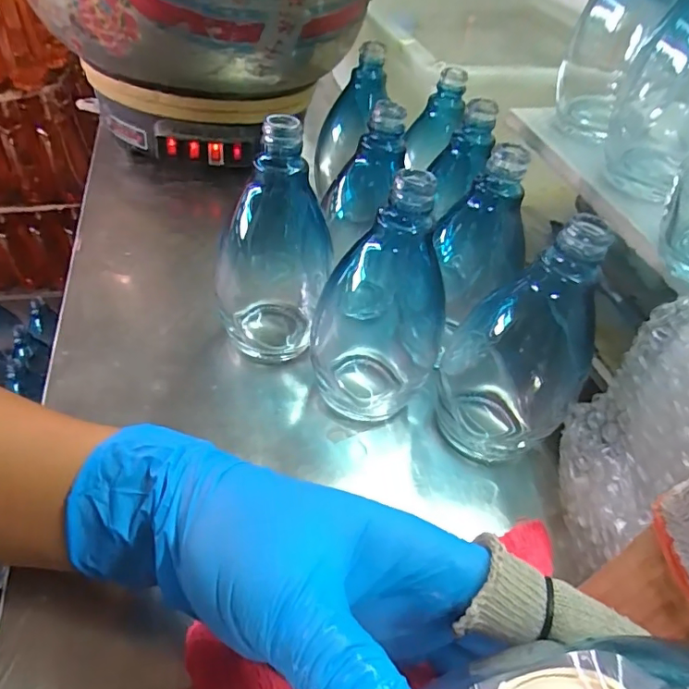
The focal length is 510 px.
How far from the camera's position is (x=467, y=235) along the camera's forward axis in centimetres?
32.2

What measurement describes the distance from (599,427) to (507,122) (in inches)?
10.14

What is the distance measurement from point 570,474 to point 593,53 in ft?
0.95

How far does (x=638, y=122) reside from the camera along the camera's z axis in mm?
347

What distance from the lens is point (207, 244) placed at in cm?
43.3

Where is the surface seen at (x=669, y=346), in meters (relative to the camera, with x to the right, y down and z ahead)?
(0.138, 0.001, 0.221)

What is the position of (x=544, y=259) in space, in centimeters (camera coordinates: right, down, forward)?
(9.5, -4.1, 24.8)

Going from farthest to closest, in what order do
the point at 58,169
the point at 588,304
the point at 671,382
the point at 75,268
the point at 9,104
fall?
1. the point at 58,169
2. the point at 9,104
3. the point at 75,268
4. the point at 588,304
5. the point at 671,382

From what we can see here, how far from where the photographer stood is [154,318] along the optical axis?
36.5 centimetres

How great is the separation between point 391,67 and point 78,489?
0.43 metres

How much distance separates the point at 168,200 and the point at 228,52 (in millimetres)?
144

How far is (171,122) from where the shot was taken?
465 mm

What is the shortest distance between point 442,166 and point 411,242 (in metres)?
0.08

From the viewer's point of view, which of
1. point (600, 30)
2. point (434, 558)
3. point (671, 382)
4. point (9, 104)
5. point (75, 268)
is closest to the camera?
point (434, 558)

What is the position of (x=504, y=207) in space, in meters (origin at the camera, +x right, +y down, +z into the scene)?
(0.094, -0.080, 0.304)

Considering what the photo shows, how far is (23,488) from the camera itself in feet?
0.63

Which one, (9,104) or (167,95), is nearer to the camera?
(167,95)

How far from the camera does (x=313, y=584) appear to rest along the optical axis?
0.442 ft

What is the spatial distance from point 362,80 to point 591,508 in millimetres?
380

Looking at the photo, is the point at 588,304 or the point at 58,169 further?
the point at 58,169

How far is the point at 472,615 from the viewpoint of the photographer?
145 mm

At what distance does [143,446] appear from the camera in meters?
0.19

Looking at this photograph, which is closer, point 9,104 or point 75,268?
point 75,268
